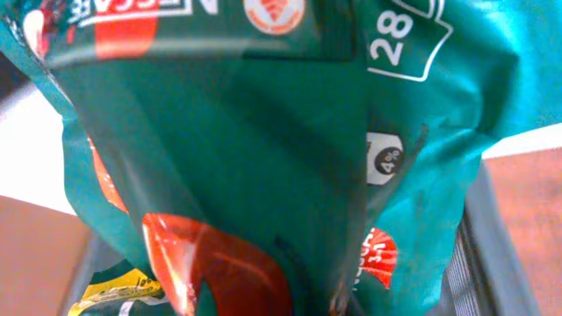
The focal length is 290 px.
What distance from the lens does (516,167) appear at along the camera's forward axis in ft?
1.318

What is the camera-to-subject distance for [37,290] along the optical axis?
2.576 ft

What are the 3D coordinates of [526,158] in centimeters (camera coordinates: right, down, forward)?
(35.2, 0.2, 40.1)

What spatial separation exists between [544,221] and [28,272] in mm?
1133

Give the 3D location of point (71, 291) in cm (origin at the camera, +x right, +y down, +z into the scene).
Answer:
(-60.6, 39.5, 82.7)

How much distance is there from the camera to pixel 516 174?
0.398m

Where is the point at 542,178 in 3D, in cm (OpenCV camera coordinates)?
(35.7, 2.9, 38.2)

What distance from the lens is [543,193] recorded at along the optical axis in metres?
0.374

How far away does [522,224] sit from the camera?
372 mm

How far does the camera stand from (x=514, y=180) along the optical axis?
39.7 cm

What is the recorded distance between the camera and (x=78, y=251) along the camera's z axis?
0.892 metres

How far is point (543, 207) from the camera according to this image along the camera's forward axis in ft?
1.210

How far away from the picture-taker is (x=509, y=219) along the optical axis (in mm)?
381
